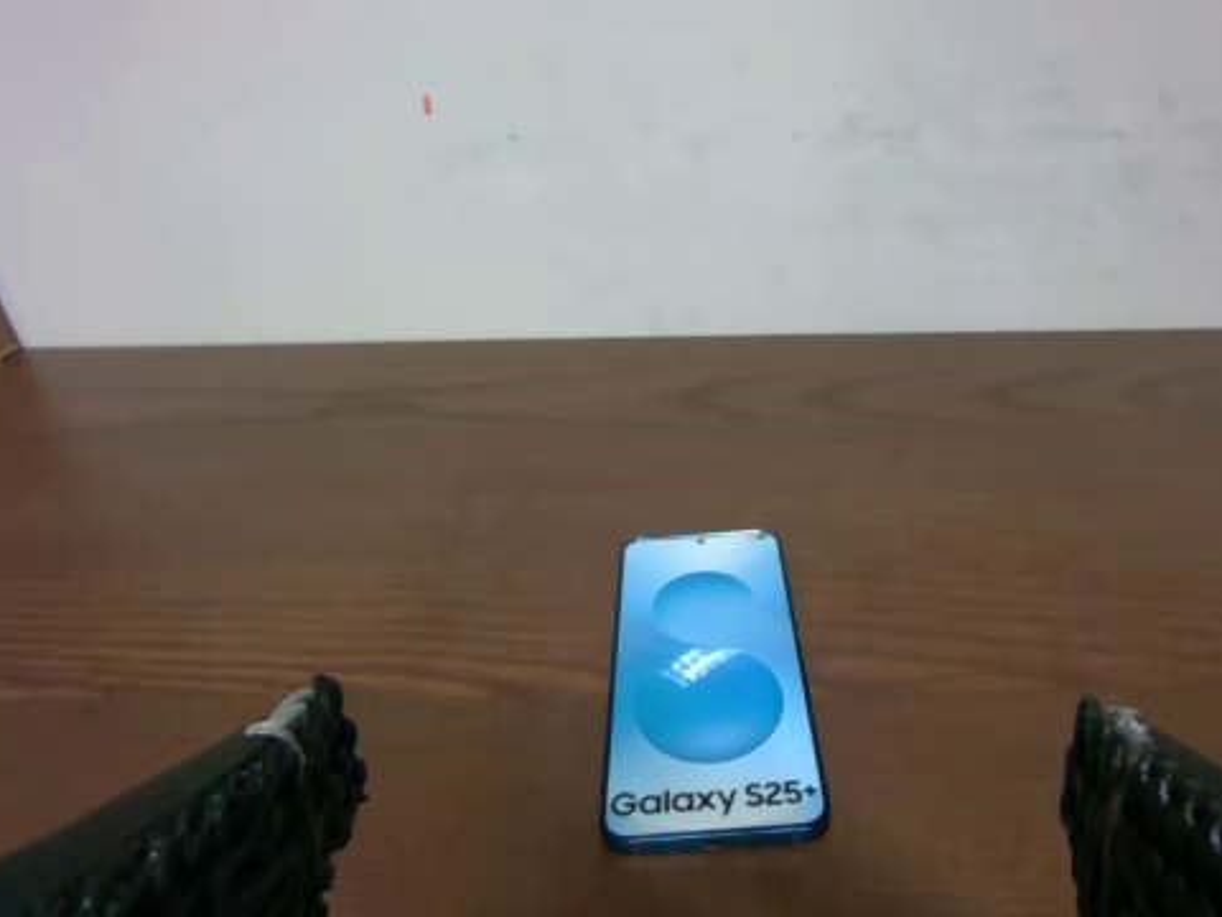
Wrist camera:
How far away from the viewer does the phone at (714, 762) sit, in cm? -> Roughly 28.4 centimeters.
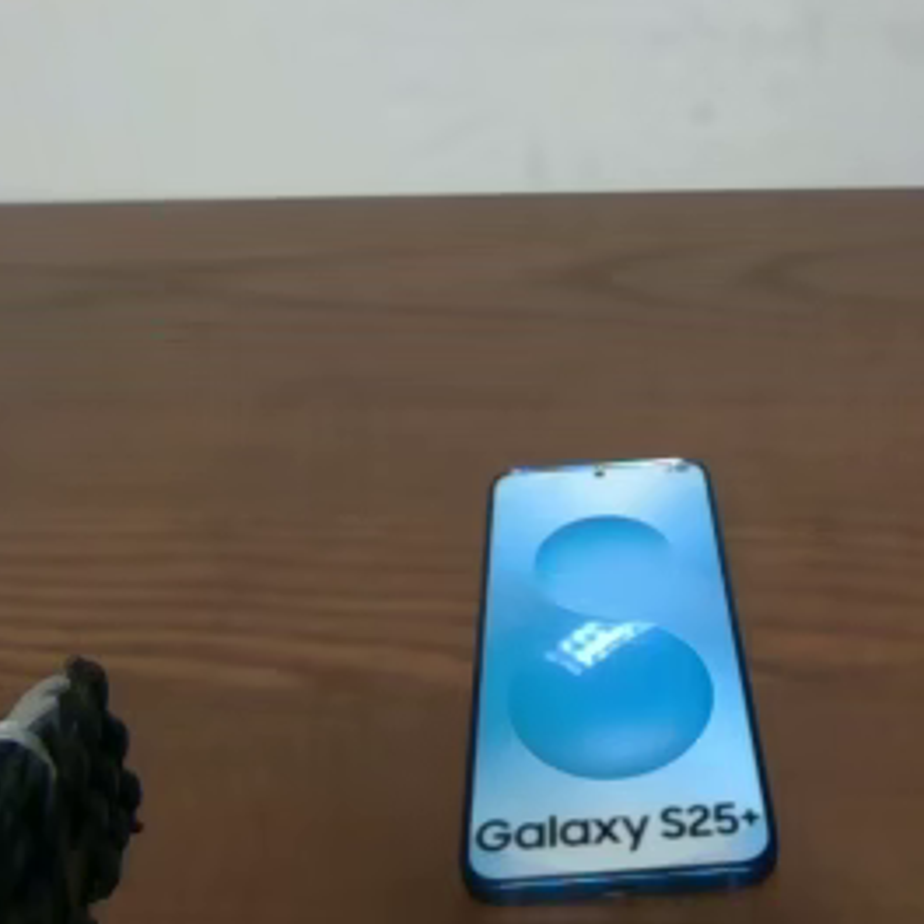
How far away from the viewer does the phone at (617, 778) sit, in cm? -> Roughly 28.4 centimeters.
